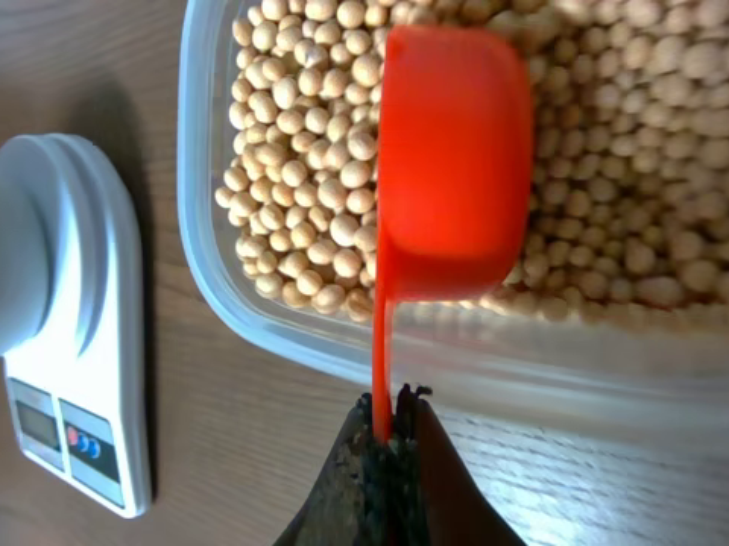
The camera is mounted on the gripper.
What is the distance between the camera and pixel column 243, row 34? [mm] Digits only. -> 136
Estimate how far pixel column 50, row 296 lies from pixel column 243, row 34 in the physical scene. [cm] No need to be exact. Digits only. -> 21
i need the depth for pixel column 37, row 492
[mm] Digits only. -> 393
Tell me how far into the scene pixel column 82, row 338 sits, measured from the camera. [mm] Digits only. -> 272
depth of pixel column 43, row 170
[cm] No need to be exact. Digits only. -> 27
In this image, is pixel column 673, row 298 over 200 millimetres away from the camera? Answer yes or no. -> No.
